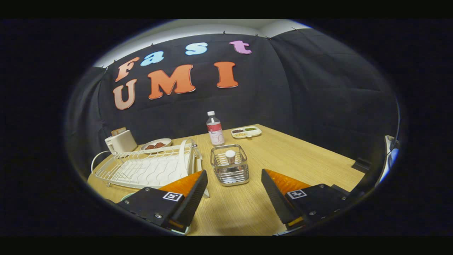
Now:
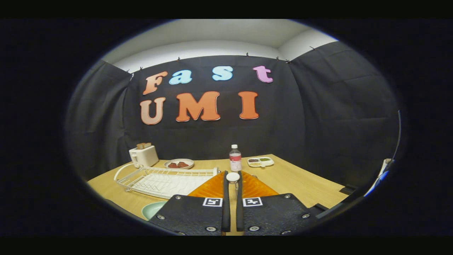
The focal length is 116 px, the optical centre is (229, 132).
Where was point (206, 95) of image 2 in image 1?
[179, 69]
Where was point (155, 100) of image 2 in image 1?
[127, 84]
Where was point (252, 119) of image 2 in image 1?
[232, 87]
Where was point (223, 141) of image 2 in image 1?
[201, 113]
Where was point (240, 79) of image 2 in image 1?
[215, 51]
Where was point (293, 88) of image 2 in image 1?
[274, 57]
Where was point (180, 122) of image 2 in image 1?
[153, 100]
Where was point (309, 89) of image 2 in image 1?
[292, 57]
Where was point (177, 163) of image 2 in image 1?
[154, 145]
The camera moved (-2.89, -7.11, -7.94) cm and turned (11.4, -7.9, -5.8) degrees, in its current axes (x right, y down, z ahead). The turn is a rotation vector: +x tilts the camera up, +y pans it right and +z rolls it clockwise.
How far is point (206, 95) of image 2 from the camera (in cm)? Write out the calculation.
In image 1: (179, 69)
Lens distortion: too large to triangulate
Depth ≈ 82.5 cm
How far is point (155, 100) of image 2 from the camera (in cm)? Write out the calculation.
In image 1: (127, 84)
Lens distortion: too large to triangulate
Depth ≈ 80.1 cm
